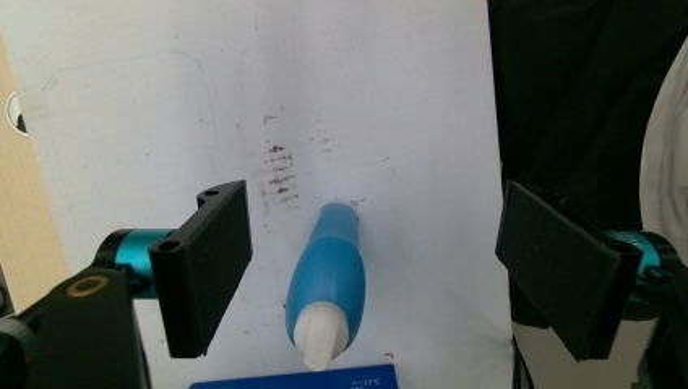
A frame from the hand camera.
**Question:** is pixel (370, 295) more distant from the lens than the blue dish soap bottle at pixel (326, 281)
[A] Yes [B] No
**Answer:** A

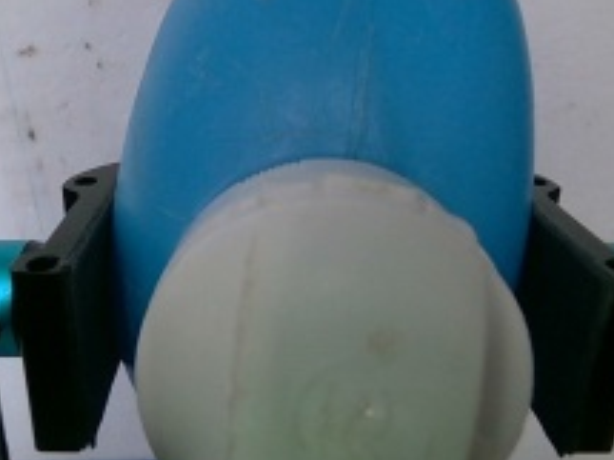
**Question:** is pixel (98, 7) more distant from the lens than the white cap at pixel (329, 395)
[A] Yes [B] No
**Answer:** A

